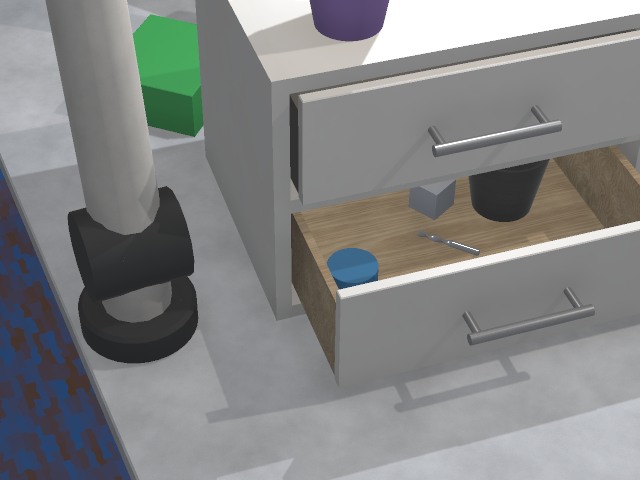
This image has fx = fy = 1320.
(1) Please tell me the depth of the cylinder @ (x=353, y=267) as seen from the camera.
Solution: 129cm
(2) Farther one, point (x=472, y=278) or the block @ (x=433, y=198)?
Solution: The block @ (x=433, y=198)
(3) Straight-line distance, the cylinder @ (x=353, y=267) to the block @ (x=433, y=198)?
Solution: 13cm
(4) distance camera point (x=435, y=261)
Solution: 133cm
